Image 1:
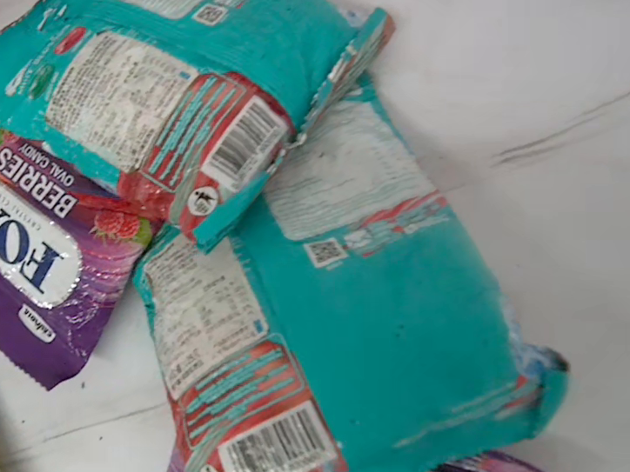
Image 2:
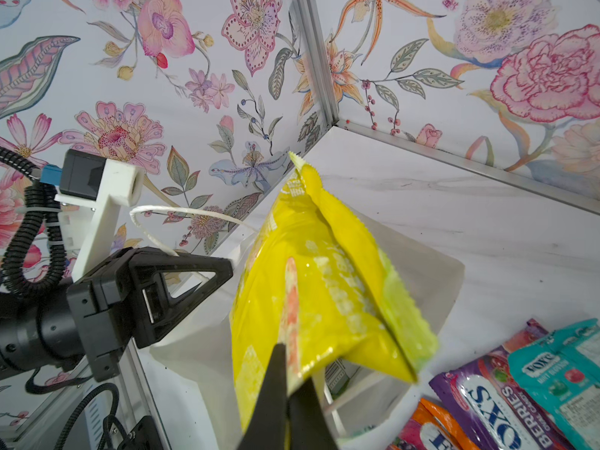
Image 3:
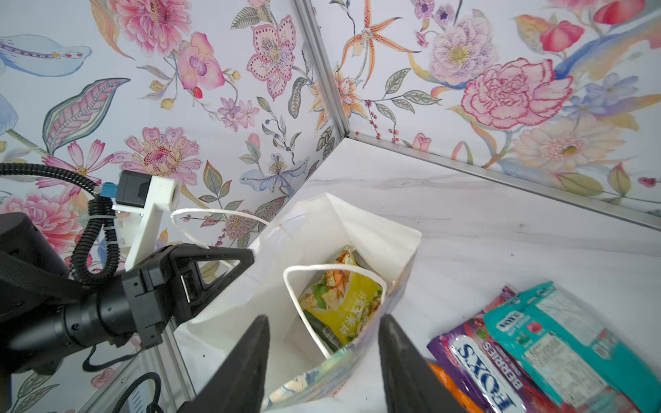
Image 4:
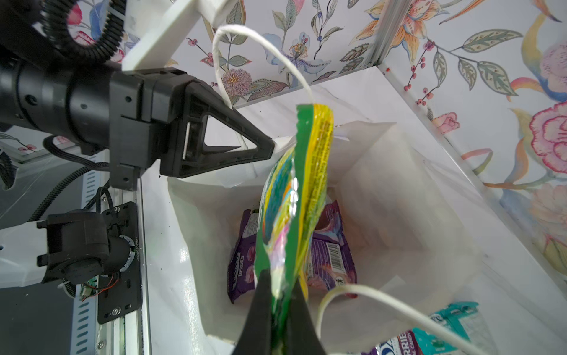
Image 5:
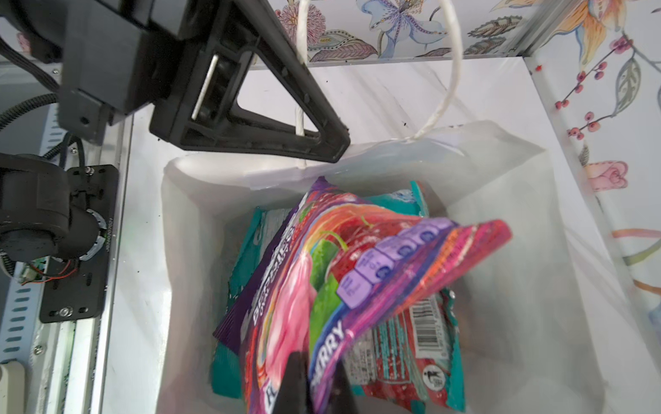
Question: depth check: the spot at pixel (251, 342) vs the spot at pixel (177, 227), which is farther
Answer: The spot at pixel (177, 227).

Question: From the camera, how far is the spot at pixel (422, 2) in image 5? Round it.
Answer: About 50 cm.

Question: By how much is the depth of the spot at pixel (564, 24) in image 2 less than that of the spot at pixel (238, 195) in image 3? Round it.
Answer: 31 cm.

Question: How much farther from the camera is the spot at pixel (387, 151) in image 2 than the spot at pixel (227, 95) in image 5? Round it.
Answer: 49 cm.

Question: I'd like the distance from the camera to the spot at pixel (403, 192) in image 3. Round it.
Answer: About 57 cm.

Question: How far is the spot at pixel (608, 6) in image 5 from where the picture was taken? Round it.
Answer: About 47 cm.

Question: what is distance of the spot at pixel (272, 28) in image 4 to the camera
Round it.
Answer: About 47 cm.

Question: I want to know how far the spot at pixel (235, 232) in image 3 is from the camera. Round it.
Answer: About 67 cm.

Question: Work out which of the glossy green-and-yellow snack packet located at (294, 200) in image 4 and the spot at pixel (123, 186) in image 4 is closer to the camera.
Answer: The glossy green-and-yellow snack packet located at (294, 200) in image 4.

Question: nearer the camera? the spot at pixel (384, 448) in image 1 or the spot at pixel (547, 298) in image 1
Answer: The spot at pixel (384, 448) in image 1.

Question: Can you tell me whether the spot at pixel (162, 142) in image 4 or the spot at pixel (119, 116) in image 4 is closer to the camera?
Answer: The spot at pixel (119, 116) in image 4.

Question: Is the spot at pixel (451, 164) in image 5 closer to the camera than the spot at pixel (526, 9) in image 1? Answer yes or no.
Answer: Yes.

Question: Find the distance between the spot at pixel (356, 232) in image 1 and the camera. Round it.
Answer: About 23 cm.

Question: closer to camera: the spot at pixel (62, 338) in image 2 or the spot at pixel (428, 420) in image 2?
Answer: The spot at pixel (62, 338) in image 2.

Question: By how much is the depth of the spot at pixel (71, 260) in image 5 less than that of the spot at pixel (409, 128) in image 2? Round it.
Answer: 26 cm.

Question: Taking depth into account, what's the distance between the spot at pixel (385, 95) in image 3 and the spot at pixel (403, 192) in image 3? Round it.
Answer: About 24 cm.

